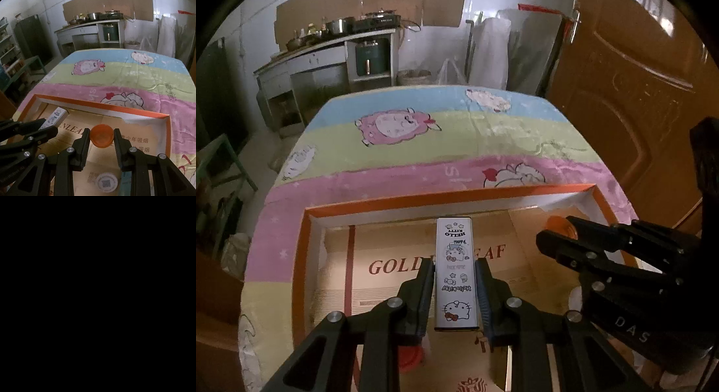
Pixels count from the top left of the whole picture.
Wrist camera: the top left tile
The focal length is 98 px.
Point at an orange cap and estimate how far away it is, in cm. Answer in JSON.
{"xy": [102, 137], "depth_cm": 11.6}
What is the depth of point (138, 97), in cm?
19.7
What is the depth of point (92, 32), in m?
1.19
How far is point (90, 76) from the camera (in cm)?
26.9
